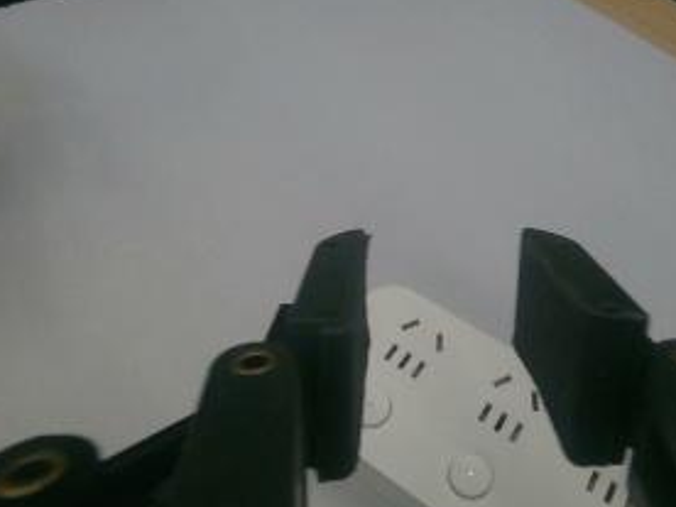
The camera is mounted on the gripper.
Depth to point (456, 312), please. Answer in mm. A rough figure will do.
around 255 millimetres

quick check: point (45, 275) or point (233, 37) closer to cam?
point (45, 275)

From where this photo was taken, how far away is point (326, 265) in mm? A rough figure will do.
around 88 millimetres

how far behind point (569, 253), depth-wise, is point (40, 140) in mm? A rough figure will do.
around 256 millimetres

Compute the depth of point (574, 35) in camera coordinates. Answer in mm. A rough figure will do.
around 387 millimetres

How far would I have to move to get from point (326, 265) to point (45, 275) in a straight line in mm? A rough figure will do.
around 244 millimetres

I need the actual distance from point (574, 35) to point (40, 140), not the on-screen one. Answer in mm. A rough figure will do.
around 379 millimetres

